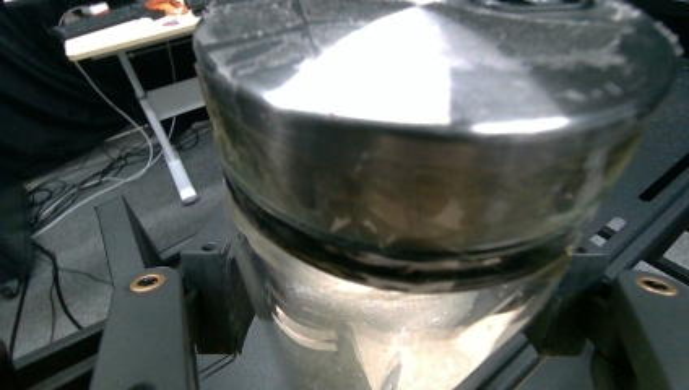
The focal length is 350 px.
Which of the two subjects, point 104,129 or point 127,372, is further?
point 104,129

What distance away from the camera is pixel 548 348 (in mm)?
79

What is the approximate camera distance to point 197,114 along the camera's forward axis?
6.695 feet

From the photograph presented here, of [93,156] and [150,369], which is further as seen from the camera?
[93,156]

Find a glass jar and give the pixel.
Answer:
(390, 325)

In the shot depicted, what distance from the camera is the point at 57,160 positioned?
1768 millimetres

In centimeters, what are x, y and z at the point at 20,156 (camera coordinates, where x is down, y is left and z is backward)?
(-18.3, 153.9, -166.0)

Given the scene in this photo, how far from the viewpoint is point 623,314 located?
0.206 ft

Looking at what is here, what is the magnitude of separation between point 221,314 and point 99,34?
1.52 meters

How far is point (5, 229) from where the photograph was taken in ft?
4.38

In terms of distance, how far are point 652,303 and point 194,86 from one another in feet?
6.23

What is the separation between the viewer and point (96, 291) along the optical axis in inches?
50.44

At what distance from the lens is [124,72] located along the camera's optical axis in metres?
1.62

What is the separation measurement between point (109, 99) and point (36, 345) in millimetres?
1097

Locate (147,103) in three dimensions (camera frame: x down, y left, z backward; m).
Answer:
(-0.415, 0.888, -1.575)

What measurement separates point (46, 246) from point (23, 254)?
0.330 ft

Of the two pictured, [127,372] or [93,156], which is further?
[93,156]

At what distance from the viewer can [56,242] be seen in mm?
1474
